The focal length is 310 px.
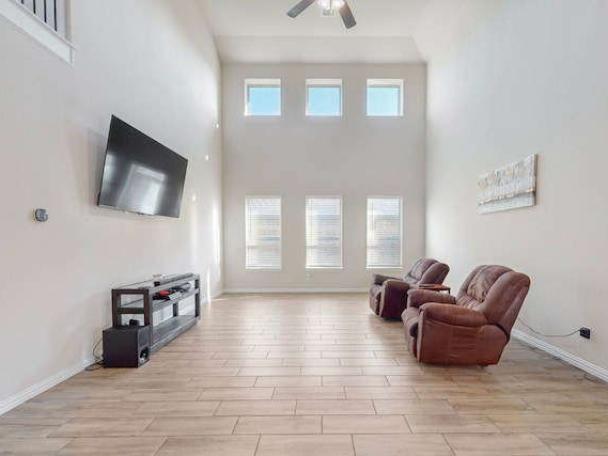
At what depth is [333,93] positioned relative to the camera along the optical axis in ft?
24.0

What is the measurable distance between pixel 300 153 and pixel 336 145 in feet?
2.72

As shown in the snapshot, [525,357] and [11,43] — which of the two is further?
[525,357]

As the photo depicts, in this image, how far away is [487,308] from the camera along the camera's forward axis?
119 inches

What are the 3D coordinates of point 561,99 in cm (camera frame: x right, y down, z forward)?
(267, -133, 322)

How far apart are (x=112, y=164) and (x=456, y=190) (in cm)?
529

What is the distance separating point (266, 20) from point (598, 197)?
6.07 metres

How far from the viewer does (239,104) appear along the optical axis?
7.19 metres

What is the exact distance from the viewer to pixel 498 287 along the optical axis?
9.86ft

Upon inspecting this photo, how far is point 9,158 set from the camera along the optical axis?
2.31 m

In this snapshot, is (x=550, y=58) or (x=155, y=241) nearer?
(x=550, y=58)

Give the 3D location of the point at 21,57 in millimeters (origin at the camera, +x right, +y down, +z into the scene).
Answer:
(-2166, -1314, 2412)

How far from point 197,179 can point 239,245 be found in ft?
6.58

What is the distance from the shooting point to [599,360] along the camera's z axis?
280 cm

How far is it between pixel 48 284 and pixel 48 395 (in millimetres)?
892

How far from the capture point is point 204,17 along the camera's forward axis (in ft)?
19.9

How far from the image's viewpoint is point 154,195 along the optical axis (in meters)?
3.95

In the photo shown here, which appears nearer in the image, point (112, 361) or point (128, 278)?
point (112, 361)

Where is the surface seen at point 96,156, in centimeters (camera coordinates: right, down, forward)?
(-209, -73, 317)

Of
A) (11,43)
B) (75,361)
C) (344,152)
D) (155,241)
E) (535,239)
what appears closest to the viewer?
(11,43)

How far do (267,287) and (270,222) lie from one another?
4.92 ft

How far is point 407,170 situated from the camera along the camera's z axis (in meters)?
7.18

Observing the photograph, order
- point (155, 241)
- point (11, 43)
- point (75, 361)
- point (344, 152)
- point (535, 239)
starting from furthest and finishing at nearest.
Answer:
point (344, 152) → point (155, 241) → point (535, 239) → point (75, 361) → point (11, 43)
